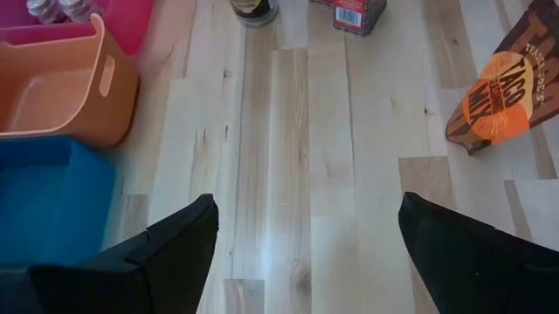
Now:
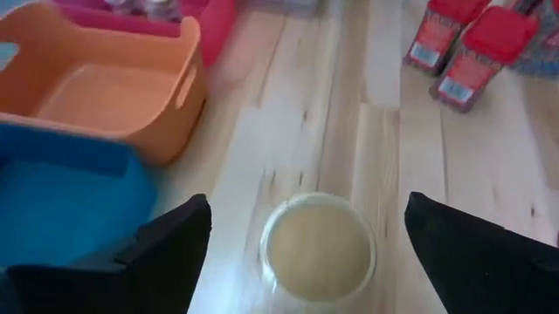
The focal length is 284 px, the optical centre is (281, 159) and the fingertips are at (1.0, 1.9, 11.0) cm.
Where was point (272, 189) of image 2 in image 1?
[205, 146]
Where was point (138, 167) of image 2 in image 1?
[85, 152]
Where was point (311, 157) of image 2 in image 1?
[233, 111]
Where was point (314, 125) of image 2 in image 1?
[233, 81]
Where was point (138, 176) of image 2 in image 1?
[89, 161]
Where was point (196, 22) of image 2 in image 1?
[100, 17]
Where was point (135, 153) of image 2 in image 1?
[77, 141]
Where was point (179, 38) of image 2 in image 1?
[95, 35]
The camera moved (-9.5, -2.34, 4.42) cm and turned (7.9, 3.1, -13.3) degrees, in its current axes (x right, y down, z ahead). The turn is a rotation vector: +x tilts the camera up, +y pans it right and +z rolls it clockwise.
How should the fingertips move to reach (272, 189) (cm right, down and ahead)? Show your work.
Same point in image 1: (205, 146)
Lens distortion: small
Without the rotation = (205, 146) rotated by (-7.9, -3.1, 13.3) degrees = (189, 166)
Parallax in x = 189 - 272 = -83 px
Pixels from centre = 189 - 281 = -92 px
Depth = (focal length * move right - pixels from centre * move ahead) / parallax = (284 * (-9.5) - (-92) * 4.42) / (-83) = (-2698 - (-406.64)) / (-83) = -2291.36 / (-83) = 27.6 cm
Right of the camera = (x - centre x) * depth / focal length = (272 - 281) * 27.6 / 284 = -0.9 cm
Down from the camera = (y - centre y) * depth / focal length = (189 - 159) * 27.6 / 284 = 2.9 cm
Offset = (right, down, depth) - fingertips = (-0.9, 2.9, 27.6) - (1.0, 1.9, 11.0) = (-1.9, 1.0, 16.6) cm
Between the fingers? no
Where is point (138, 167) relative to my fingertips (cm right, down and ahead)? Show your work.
Same point in image 1: (85, 152)
Lens distortion: small
Without the rotation = (85, 152) rotated by (-7.9, -3.1, 13.3) degrees = (65, 143)
Parallax in x = 65 - 138 = -73 px
Pixels from centre = 65 - 281 = -216 px
Depth = (focal length * move right - pixels from centre * move ahead) / parallax = (284 * (-9.5) - (-216) * 4.42) / (-73) = (-2698 - (-954.72)) / (-73) = -1743.28 / (-73) = 23.9 cm
Right of the camera = (x - centre x) * depth / focal length = (138 - 281) * 23.9 / 284 = -12.0 cm
Down from the camera = (y - centre y) * depth / focal length = (167 - 159) * 23.9 / 284 = 0.7 cm
Offset = (right, down, depth) - fingertips = (-12.0, 0.7, 23.9) - (1.0, 1.9, 11.0) = (-13.0, -1.2, 12.9) cm
Between the fingers? no
